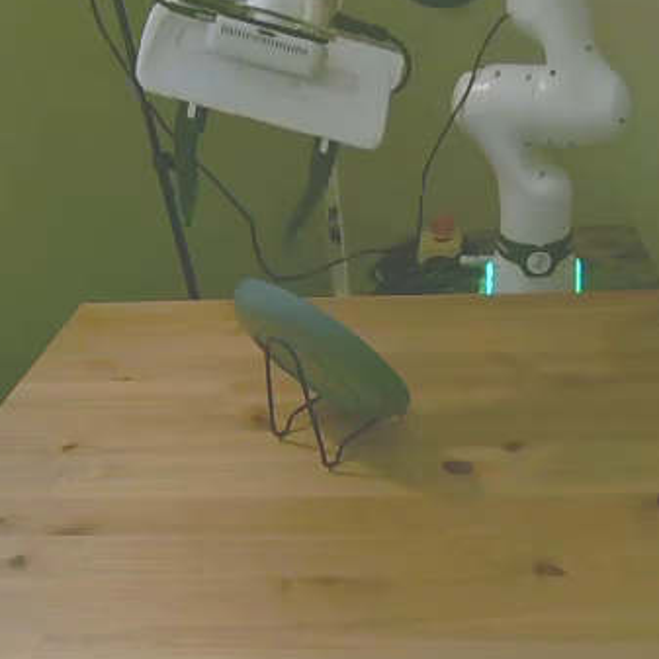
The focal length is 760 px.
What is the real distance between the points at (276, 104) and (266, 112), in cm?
1.0
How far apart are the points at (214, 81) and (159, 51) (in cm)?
4.5
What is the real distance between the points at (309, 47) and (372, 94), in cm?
5.9
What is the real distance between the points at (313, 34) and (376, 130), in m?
0.09
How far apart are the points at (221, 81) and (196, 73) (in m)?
0.02
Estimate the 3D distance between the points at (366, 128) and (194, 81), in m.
0.14
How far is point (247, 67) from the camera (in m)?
0.59
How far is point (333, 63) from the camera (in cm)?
60.2
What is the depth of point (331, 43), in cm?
59.5
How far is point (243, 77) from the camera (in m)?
0.60
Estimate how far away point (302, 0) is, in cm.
56.4
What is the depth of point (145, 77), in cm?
59.1
